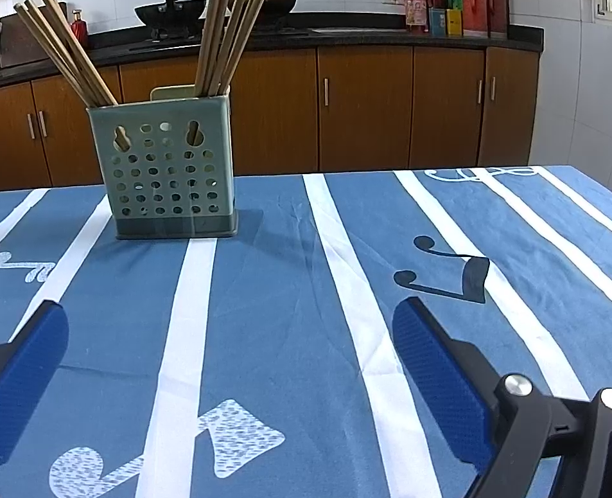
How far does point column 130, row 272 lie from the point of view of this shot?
32.9 cm.
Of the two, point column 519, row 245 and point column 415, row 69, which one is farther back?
Point column 415, row 69.
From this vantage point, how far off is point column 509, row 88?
156.5 cm.
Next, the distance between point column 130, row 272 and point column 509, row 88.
182.9 cm.
